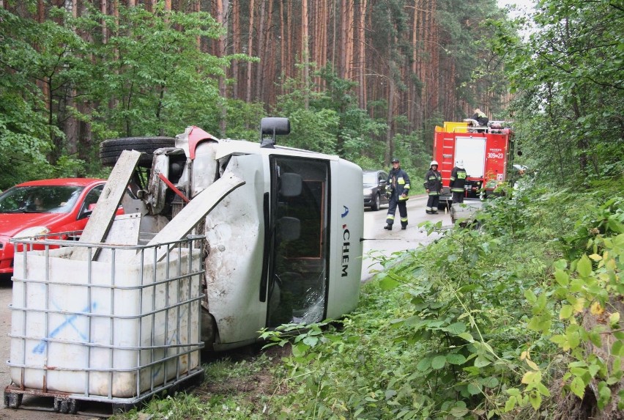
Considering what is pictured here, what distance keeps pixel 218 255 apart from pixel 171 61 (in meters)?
11.6

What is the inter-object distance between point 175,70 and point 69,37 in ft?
8.69

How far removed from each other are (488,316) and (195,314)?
2160mm

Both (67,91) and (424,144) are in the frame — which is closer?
(67,91)

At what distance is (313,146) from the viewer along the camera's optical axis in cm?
3009

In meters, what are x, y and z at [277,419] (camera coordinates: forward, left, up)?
(3.83, 0.21, -1.31)

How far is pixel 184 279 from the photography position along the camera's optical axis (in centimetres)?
444

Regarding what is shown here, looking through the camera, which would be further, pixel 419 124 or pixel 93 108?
pixel 419 124

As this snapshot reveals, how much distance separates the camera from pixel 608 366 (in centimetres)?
246

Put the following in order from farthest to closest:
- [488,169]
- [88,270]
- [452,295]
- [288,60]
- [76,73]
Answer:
[288,60] > [488,169] > [76,73] > [88,270] > [452,295]

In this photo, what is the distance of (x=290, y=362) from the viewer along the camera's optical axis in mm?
3693

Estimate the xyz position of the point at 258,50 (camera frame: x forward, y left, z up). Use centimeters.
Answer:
(3108, 270, 808)

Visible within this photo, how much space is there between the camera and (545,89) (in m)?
11.6

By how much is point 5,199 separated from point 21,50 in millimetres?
4072

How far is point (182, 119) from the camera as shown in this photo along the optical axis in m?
18.4

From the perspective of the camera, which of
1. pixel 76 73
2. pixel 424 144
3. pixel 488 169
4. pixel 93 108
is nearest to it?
pixel 76 73

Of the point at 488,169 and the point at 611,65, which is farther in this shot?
the point at 488,169

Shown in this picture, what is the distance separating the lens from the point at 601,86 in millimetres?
8008

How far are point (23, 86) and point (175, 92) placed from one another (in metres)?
3.95

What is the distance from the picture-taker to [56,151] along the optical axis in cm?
1647

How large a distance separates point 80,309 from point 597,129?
25.1ft

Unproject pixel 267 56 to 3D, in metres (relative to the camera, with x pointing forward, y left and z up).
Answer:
(39.06, 2.83, 9.79)

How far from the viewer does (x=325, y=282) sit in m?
6.07
